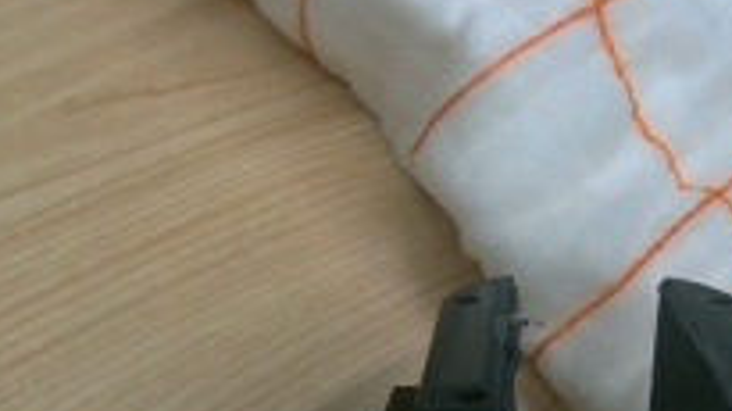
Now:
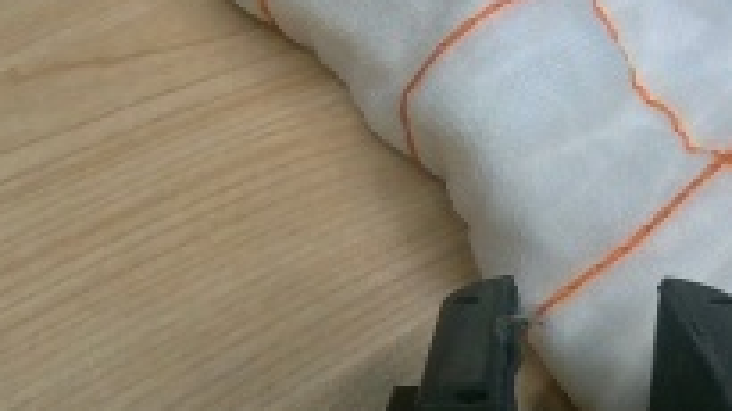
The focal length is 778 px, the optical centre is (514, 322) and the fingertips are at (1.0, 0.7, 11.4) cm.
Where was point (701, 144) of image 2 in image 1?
[693, 182]
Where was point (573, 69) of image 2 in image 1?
[582, 102]
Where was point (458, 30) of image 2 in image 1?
[481, 68]
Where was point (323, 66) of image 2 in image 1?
[356, 97]
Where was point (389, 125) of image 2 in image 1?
[414, 154]
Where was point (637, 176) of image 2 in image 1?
[630, 212]
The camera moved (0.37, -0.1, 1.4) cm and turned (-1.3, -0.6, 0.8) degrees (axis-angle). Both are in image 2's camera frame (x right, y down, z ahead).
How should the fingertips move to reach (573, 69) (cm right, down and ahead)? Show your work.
Match in image 1: (582, 102)
Lens distortion: small
Corrected for the turn = (582, 102) rotated by (1.3, 0.6, -0.8) degrees = (587, 82)
Shift in x = 587 - 573 = 14 px
Pixels from centre = 587 - 514 = 73 px
Depth = (focal length × move right - pixels from centre × move ahead) / shift = (778 × 0.37 - 73 × 1.4) / 14 = (287.86 - 102.2) / 14 = 185.66 / 14 = 13.3 cm
Right of the camera = (x - centre x) × depth / focal length = (573 - 514) × 13.3 / 778 = 1.0 cm
Down from the camera = (y - centre y) × depth / focal length = (69 - 322) × 13.3 / 778 = -4.3 cm
Offset = (right, down, depth) - fingertips = (1.0, -4.3, 13.3) - (1.0, 0.7, 11.4) = (0.0, -5.0, 1.9) cm
Would closing now pinch that exact spot? no
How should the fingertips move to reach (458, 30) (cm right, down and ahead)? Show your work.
Match in image 1: (481, 68)
Lens distortion: small
Corrected for the turn = (481, 68) rotated by (1.3, 0.6, -0.8) degrees = (485, 49)
Shift in x = 485 - 458 = 27 px
Pixels from centre = 485 - 514 = -29 px
Depth = (focal length × move right - pixels from centre × move ahead) / shift = (778 × 0.37 - (-29) × 1.4) / 27 = (287.86 - (-40.6)) / 27 = 328.46 / 27 = 12.2 cm
Right of the camera = (x - centre x) × depth / focal length = (458 - 514) × 12.2 / 778 = -0.9 cm
Down from the camera = (y - centre y) × depth / focal length = (30 - 322) × 12.2 / 778 = -4.6 cm
Offset = (right, down, depth) - fingertips = (-0.9, -4.6, 12.2) - (1.0, 0.7, 11.4) = (-1.9, -5.3, 0.8) cm
Would closing now pinch that exact spot? no
